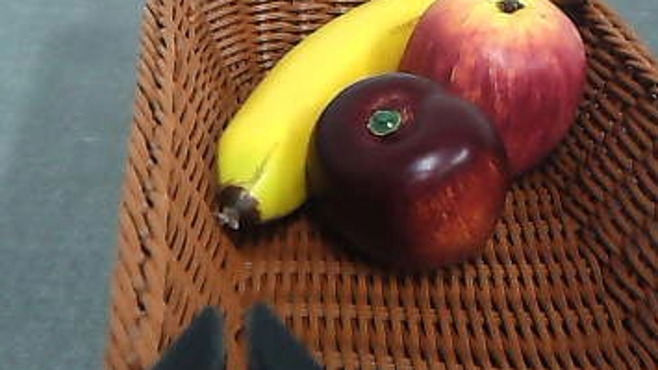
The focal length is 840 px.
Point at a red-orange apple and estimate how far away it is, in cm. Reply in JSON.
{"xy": [501, 45], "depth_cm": 30.6}
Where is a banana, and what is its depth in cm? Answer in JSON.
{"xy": [360, 43], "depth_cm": 34.4}
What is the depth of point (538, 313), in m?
0.278
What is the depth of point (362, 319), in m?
0.272
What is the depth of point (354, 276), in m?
0.290
